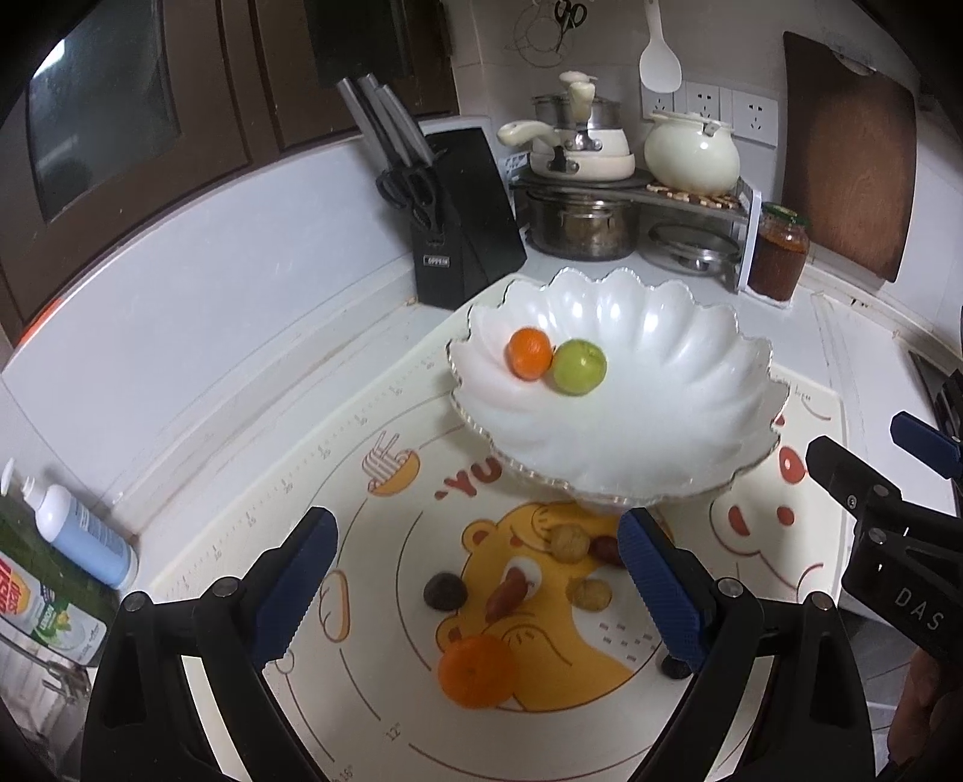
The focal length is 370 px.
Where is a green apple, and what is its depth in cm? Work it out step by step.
Pixel: (578, 367)
Opposite edges: (571, 396), (586, 340)
Apparent size = √((586 − 571)² + (396 − 340)²) = 58 px
Real size ≈ 5.0 cm
Distance = focal length × real size / apparent size = 370 × 5.0 / 58 = 31.9 cm
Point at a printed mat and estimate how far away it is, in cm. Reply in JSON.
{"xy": [252, 541], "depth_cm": 26.7}
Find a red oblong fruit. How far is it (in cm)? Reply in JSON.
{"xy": [508, 595], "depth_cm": 20.6}
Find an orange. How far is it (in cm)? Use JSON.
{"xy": [476, 671], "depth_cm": 15.9}
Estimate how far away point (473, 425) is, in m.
0.24
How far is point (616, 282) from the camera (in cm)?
36.7
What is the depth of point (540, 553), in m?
0.24
